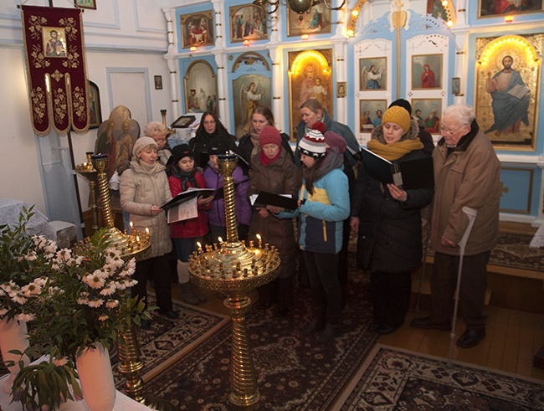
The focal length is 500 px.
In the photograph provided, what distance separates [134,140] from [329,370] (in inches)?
205

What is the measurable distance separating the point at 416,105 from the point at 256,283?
19.4 feet

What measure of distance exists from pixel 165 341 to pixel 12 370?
2.20 metres

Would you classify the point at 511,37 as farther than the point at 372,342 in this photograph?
Yes

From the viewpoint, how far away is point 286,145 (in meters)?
5.14

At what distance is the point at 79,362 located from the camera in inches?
86.0

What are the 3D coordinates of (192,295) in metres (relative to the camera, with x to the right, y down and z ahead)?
(-0.86, 0.99, 5.50)

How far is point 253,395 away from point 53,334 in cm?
117

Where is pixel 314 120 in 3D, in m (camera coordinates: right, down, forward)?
(0.41, -0.82, 4.86)

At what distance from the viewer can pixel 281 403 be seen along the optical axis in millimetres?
3705

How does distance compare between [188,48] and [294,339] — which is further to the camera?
[188,48]

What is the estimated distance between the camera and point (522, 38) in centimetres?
657

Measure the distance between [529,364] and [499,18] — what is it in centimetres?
465

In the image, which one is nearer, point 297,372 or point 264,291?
point 297,372

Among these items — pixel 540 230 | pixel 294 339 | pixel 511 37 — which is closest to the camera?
pixel 540 230

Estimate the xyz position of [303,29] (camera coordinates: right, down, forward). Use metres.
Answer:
(0.52, -2.91, 8.34)

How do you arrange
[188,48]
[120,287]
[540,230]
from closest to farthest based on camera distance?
[120,287]
[540,230]
[188,48]

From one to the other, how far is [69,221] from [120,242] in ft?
19.1

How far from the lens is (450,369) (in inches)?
157

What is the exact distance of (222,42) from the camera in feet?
30.7

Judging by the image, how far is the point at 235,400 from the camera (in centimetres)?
274

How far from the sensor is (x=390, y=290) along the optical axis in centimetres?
448

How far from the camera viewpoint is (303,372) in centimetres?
408
